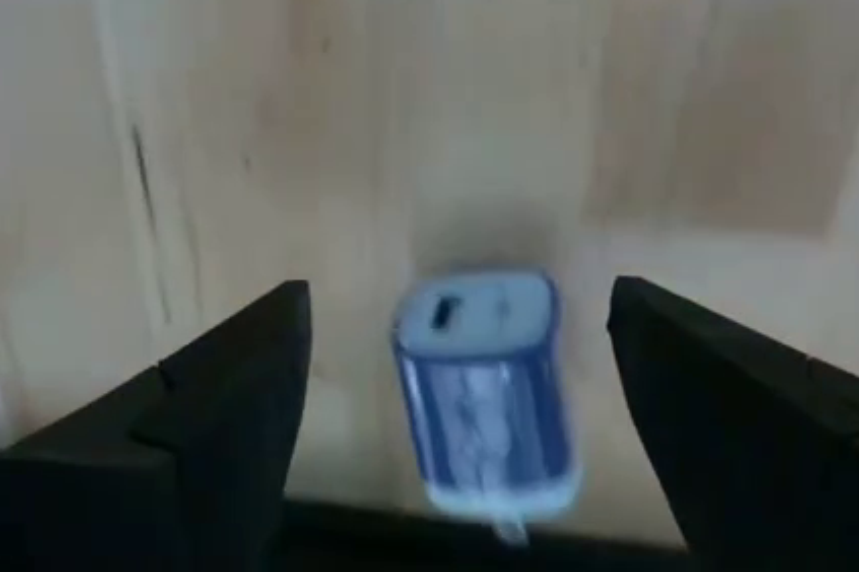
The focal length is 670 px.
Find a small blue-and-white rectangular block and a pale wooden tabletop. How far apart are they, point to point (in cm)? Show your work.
Small blue-and-white rectangular block: pixel (482, 388), depth ~ 12.9 cm
Pale wooden tabletop: pixel (742, 25), depth ~ 12.0 cm
Offset in the image plane ~ 8.3 cm
Depth offset = 12.9 - 12.0 = 0.9 cm
Straight-line distance = sqrt(offset in the image plane**2 + depth offset**2) = sqrt(8.3**2 + 0.9**2) = 8.3 cm
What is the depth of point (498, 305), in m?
0.14
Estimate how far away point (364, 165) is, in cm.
14.5
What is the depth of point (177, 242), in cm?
16.3
